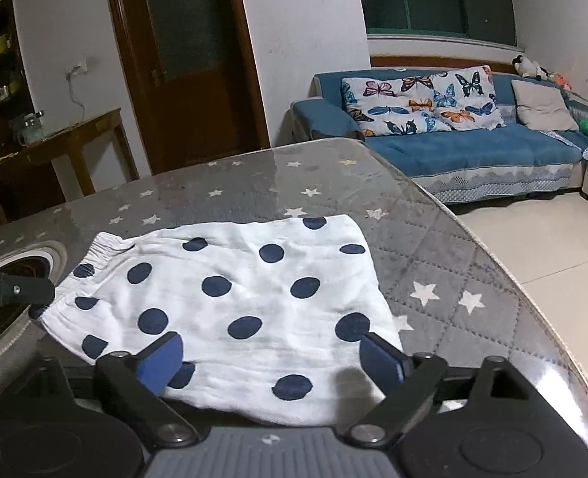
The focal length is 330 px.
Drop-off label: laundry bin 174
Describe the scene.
A white cloth item with dark polka dots lies on a grey surface patterned with stars, with a dark two-fingered gripper in front of it. Behind are a blue sofa with butterfly cushions, a brown door and a wooden table.
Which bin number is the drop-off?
Bin 174
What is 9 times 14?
It's 126
For pixel (135, 147) and the spotted shorts at (227, 305), whose distance to the camera is larger? Use a full sentence.
Looking at pixel (135, 147) and the spotted shorts at (227, 305), the one further back is pixel (135, 147).
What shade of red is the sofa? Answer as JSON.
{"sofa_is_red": false, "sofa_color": "blue"}
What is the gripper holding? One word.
Nothing
